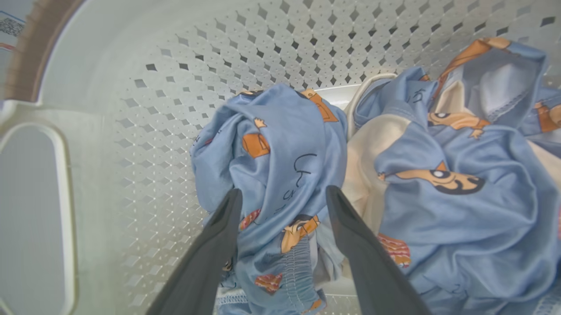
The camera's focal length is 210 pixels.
Query: How far would I have to move to get from the clothes at (280,144) to the surface at (392,203) in a straight line? Answer in a sentence.
Result: I'd say 6.8 cm.
Query: Which is closer to the camera if you compare the clothes at (280,144) and the surface at (269,236)? Answer in a sentence.
Result: The clothes at (280,144) are nearer.
Query: What's the camera depth reading for the surface at (269,46)? Tell me briefly.
Result: Around 13.9 cm.
